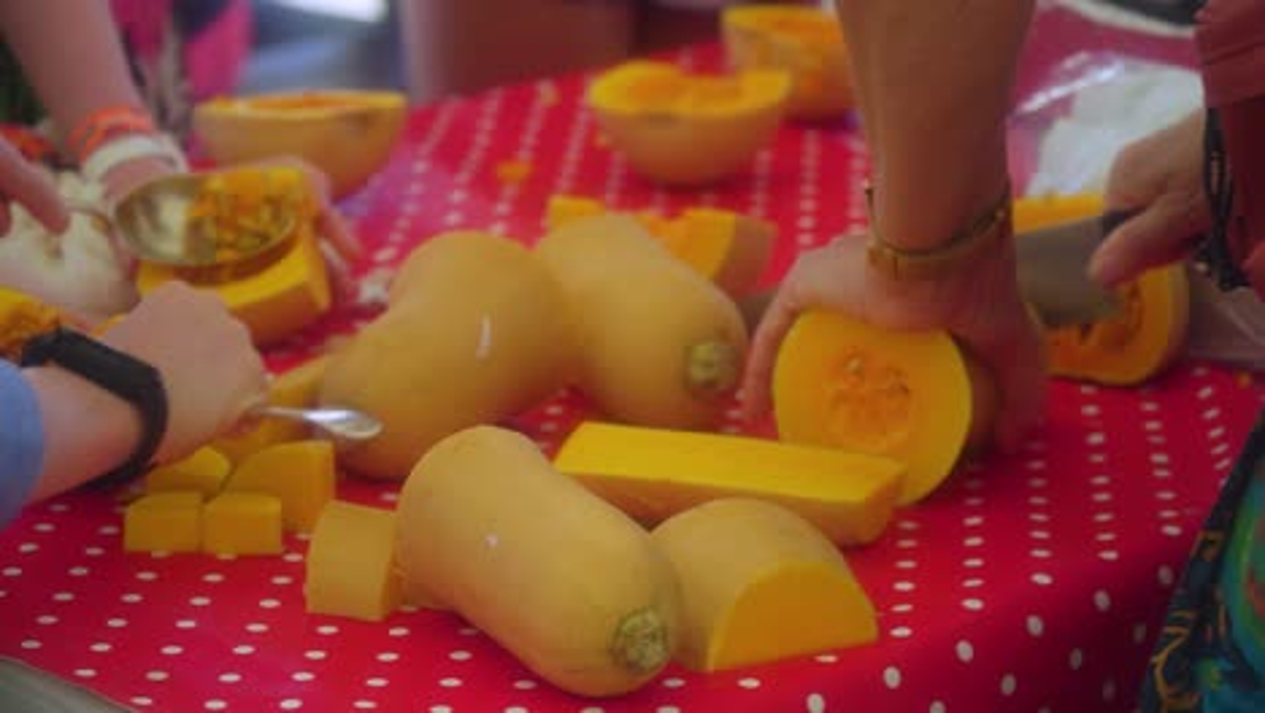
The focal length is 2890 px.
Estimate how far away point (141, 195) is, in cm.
168.2
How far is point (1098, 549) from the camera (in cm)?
139.8
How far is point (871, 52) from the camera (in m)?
1.373
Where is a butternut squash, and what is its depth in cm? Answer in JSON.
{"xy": [733, 473], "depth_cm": 140.8}
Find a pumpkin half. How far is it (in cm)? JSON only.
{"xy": [882, 395], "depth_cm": 147.9}
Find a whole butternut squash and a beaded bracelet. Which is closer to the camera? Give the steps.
Whole butternut squash: at (536, 563), depth ~ 127.1 cm
Beaded bracelet: at (944, 252), depth ~ 141.9 cm
Depths: 127.1 < 141.9
Answer: whole butternut squash
